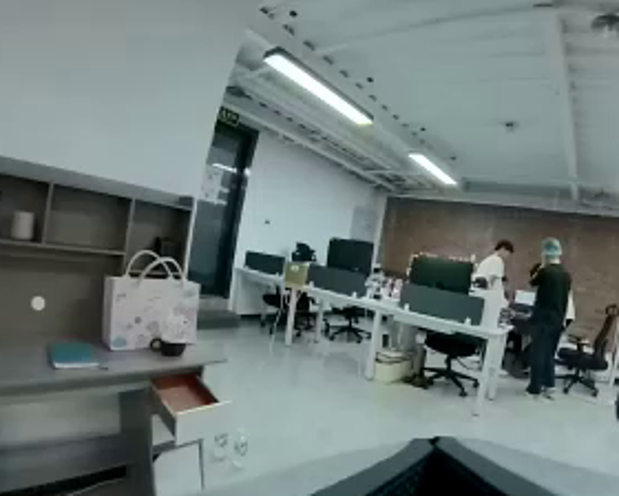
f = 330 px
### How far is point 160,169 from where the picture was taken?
I'd estimate 152 cm.

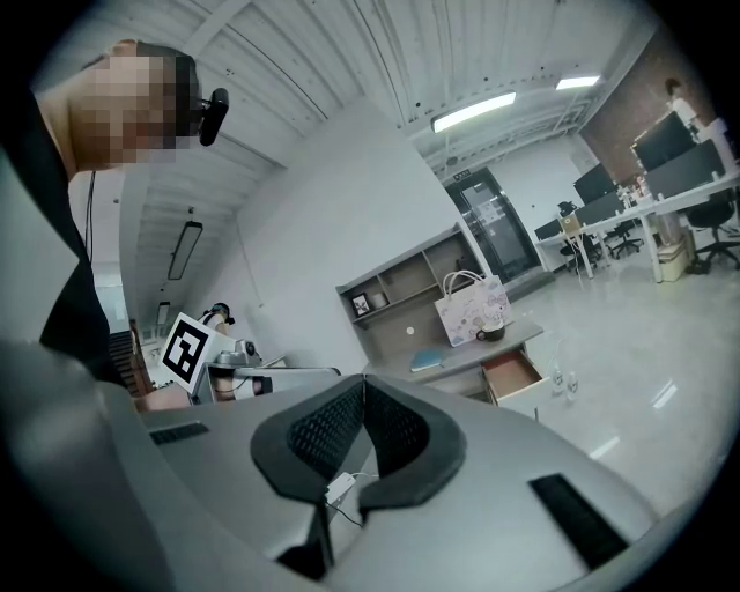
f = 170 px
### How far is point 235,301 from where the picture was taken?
I'd estimate 189 cm.

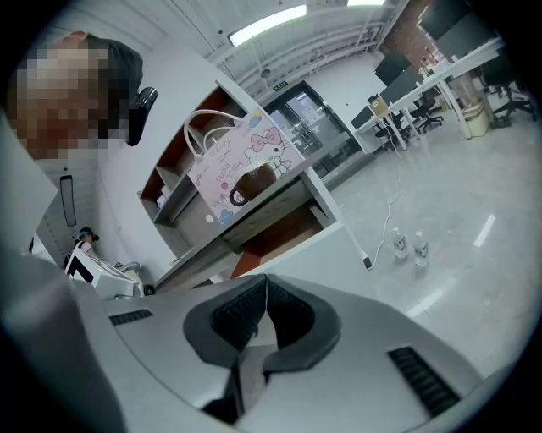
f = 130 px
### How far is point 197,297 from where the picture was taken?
I'd estimate 6 cm.

